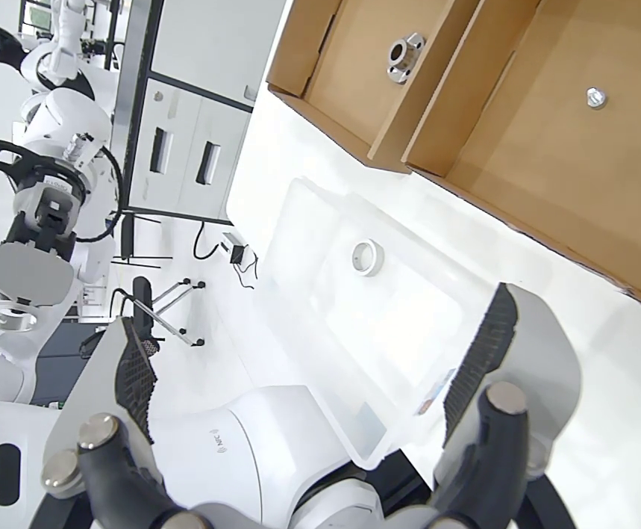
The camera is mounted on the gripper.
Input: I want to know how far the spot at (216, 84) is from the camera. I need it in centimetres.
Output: 93.5 centimeters
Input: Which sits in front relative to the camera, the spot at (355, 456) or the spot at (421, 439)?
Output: The spot at (355, 456)
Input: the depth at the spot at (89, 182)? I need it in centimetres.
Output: 39.5 centimeters
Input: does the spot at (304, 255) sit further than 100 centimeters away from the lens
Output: No
